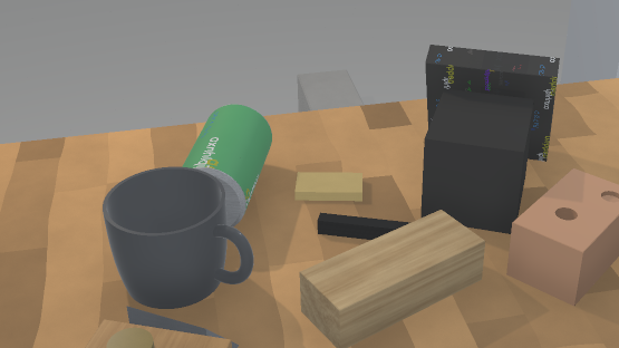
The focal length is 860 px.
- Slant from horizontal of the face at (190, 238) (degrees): 90
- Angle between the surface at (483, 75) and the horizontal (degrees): 70
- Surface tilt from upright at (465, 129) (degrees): 90
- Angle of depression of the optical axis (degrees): 33
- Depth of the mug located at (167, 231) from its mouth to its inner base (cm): 7
